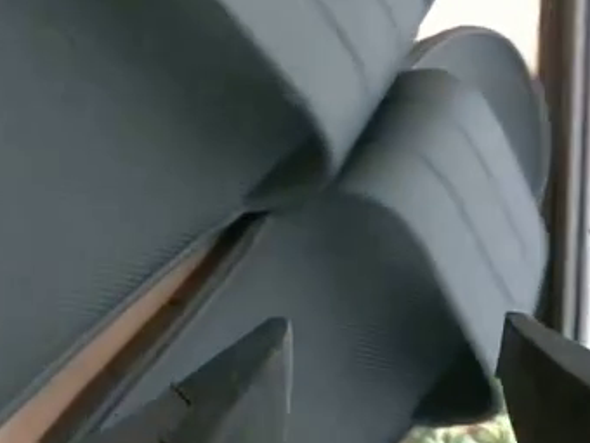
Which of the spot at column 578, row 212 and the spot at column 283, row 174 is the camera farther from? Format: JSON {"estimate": "spot at column 578, row 212"}
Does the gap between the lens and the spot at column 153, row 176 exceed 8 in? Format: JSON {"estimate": false}
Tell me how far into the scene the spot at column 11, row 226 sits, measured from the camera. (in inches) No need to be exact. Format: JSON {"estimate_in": 5}
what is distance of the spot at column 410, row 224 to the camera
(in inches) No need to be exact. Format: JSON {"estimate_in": 6}
